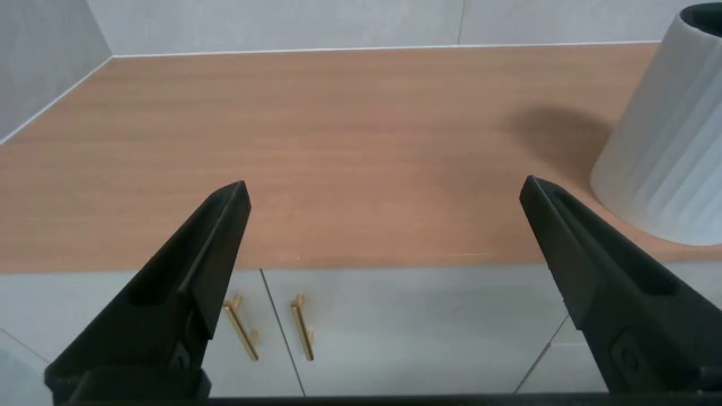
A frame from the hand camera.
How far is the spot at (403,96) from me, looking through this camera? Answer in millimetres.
665
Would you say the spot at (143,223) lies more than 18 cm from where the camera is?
Yep.
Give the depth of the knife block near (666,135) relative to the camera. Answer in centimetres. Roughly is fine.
35
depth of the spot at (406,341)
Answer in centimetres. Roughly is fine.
57
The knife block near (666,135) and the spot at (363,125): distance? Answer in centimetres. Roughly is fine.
39
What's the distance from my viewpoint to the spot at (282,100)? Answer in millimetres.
663
